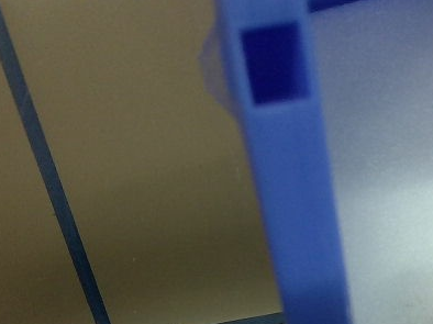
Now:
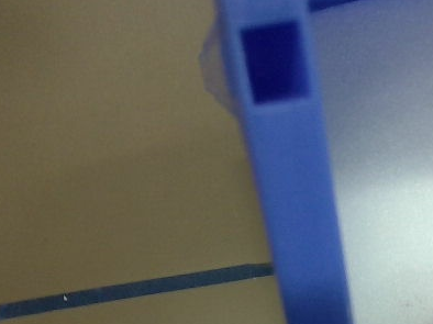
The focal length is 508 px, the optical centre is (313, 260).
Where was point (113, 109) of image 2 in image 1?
out of view
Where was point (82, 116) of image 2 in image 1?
out of view
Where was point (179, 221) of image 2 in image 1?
out of view
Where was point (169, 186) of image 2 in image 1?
out of view
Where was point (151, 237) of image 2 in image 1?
out of view
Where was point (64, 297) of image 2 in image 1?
out of view
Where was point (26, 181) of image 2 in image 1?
out of view
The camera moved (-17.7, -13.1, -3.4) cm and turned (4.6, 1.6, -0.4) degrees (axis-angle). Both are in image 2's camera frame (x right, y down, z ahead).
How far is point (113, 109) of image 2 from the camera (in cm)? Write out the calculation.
In image 1: out of view, so can't triangulate
Depth by eye ≈ 28.1 cm
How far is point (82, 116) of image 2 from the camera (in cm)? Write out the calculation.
In image 1: out of view, so can't triangulate
Depth by eye ≈ 28.0 cm
